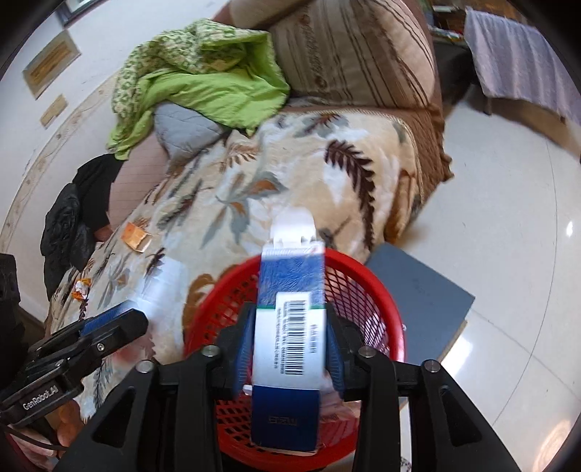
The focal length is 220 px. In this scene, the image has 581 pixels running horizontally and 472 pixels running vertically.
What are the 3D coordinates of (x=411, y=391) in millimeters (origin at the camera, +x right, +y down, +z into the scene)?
(48, 54, 63)

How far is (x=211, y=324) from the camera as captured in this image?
0.229 metres

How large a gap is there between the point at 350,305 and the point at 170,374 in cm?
17.8

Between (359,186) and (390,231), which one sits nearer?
(359,186)

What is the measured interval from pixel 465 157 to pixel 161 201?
1217mm

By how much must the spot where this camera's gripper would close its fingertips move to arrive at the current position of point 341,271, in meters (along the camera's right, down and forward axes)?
(0.049, -0.018, 0.069)

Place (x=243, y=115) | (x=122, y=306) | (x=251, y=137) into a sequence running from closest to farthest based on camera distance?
(x=122, y=306) < (x=251, y=137) < (x=243, y=115)

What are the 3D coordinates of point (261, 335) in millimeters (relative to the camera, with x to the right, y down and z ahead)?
(-12, 40, 99)

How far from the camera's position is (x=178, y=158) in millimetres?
626

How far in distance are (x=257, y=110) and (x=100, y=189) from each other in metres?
0.679

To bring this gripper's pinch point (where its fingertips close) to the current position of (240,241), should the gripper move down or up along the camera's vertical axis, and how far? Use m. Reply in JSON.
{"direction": "up", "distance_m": 0.049}

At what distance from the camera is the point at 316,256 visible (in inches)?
4.30

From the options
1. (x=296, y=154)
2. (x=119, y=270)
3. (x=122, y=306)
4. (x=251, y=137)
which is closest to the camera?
(x=122, y=306)

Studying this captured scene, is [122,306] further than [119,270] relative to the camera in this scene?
No

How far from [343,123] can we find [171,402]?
0.447 m

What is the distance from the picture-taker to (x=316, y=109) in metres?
0.469

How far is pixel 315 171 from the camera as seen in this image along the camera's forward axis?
0.311 metres

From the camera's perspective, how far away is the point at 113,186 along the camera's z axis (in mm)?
651

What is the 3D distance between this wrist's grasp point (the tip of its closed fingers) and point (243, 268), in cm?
11.7

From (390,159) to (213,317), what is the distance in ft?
1.118

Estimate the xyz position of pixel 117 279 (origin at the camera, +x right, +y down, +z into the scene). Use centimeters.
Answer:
(-39.1, 6.6, 40.3)

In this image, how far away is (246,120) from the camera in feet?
1.803

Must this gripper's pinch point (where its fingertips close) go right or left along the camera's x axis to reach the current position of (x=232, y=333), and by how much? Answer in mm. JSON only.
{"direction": "left", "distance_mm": 25}

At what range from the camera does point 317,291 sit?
4.07 inches

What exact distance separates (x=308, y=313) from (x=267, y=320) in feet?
0.064

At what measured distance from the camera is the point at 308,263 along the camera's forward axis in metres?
0.108

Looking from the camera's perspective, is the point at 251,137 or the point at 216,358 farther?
the point at 251,137
